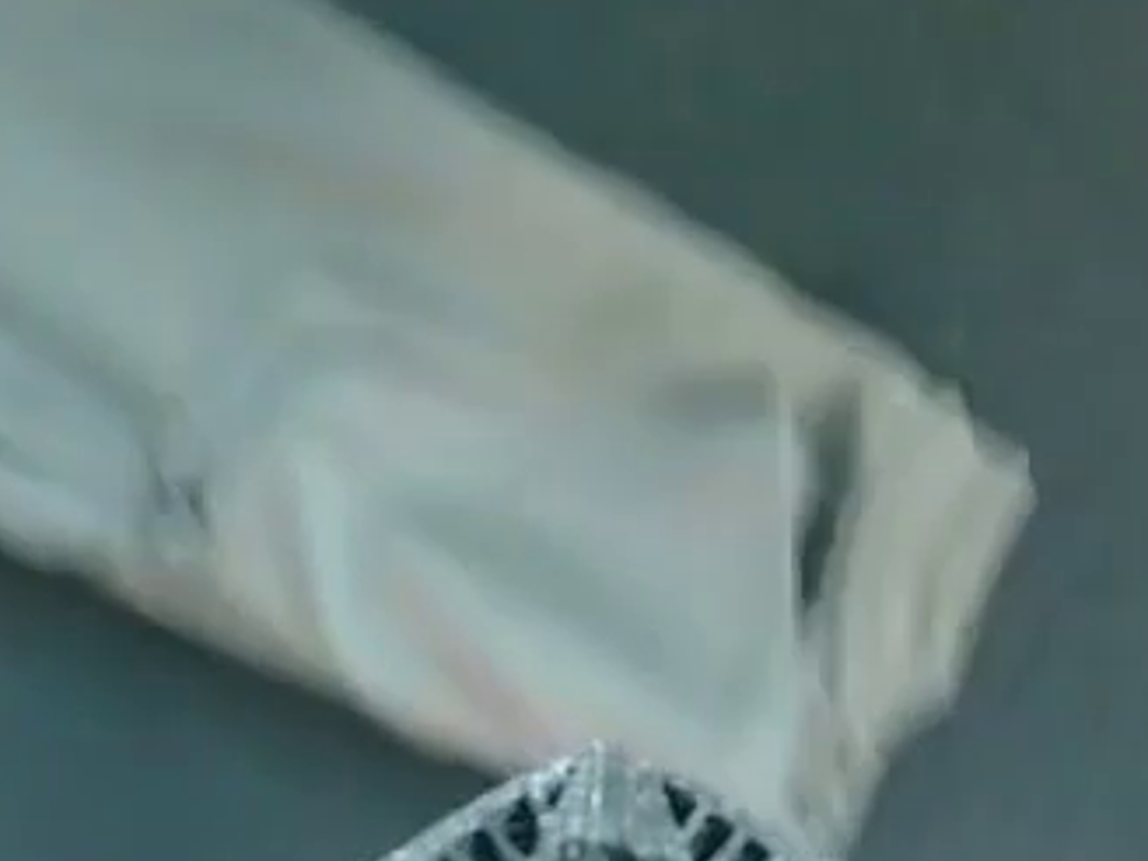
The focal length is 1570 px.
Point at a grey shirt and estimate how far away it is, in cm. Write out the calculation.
Pixel: (348, 432)
Opposite edges: (51, 564), (370, 33)
Span in the image = √((370 - 51)² + (564 - 33)²) = 619 px
Real span ≈ 13.5 cm
Distance = focal length × real span / span in the image = 1570 × 13.5 / 619 = 34.2 cm
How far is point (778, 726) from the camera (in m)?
0.328
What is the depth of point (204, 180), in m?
0.340
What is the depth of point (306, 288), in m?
0.335
